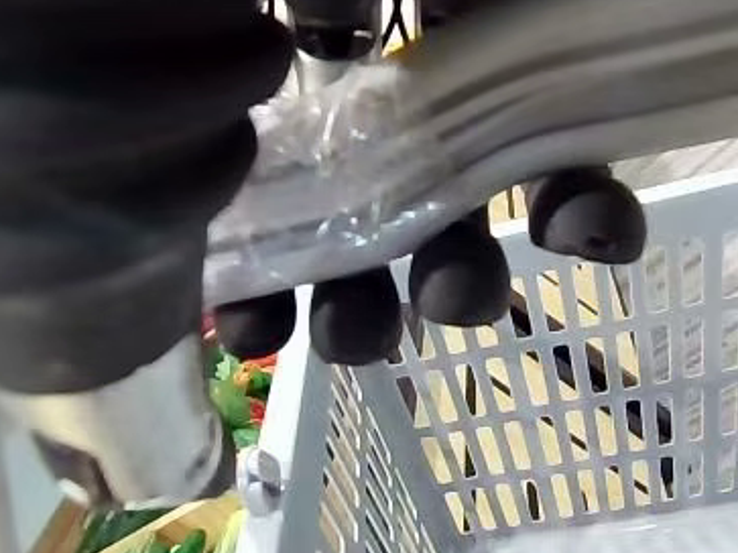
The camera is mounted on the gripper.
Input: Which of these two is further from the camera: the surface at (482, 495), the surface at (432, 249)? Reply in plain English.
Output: Depth comparison of the surface at (482, 495) and the surface at (432, 249): the farther is the surface at (482, 495).
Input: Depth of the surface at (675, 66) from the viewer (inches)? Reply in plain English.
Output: The z-distance from the camera to the surface at (675, 66) is 3.1in.
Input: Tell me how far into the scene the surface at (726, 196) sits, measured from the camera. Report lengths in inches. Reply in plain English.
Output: Looking through the camera, the surface at (726, 196) is about 10.7in away.
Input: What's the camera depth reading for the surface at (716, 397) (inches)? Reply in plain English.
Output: The scene depth at the surface at (716, 397) is 12.5in.
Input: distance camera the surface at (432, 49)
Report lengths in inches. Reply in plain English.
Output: Along the camera's viewing axis, the surface at (432, 49) is 3.3in out.
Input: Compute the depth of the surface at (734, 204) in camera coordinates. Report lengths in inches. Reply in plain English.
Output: The distance between the lens and the surface at (734, 204) is 10.8in.
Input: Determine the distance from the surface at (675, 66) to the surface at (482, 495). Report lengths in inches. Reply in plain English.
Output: The direct distance between the surface at (675, 66) and the surface at (482, 495) works out to 13.1in.
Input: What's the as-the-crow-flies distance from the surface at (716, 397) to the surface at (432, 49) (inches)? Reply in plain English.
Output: The distance from the surface at (716, 397) to the surface at (432, 49) is 11.8in.
